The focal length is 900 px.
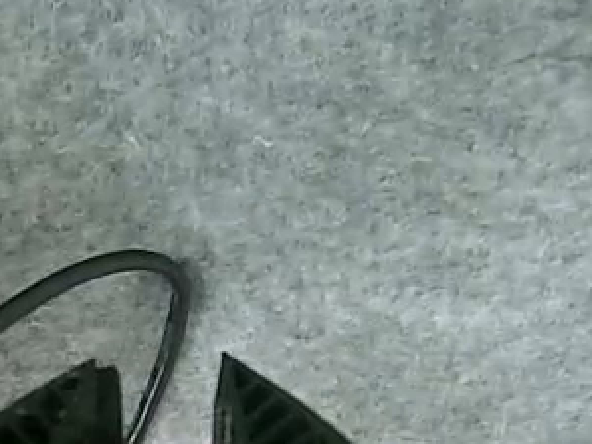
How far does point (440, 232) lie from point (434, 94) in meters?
0.025

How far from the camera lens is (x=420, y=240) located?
165 millimetres

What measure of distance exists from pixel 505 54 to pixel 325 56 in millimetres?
29

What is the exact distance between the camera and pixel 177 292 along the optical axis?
0.167 meters

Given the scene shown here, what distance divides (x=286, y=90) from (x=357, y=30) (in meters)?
0.015

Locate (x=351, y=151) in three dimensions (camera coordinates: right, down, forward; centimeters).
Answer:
(0.9, -1.2, 15.8)

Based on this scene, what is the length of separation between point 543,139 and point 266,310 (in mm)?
57

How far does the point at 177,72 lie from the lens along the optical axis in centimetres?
15.1

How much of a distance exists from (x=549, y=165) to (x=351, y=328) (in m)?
0.045

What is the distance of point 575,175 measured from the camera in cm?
16.4

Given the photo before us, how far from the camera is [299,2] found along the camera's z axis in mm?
149

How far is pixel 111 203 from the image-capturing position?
0.160 metres

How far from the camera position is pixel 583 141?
0.162 m

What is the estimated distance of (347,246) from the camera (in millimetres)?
165

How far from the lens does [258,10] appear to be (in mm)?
148

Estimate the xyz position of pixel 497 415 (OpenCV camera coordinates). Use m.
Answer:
(0.039, 0.038, 0.182)

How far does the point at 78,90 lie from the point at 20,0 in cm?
1.7

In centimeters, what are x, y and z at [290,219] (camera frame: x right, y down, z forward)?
(-0.1, -0.1, 16.2)
